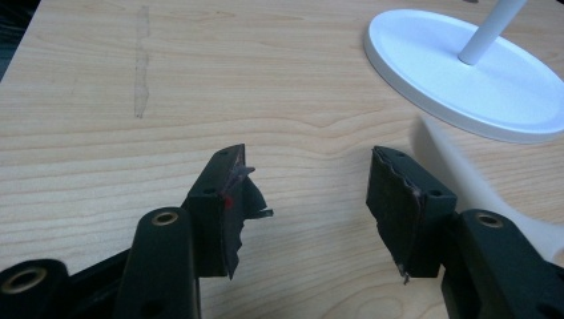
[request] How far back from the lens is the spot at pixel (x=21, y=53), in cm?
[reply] 20.1 cm.
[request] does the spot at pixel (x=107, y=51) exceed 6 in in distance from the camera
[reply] Yes.
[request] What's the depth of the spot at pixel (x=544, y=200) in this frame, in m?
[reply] 0.201 m.
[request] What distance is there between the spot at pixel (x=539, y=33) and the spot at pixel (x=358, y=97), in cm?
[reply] 38.1 cm.
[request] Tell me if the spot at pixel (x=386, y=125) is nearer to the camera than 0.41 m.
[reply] Yes.
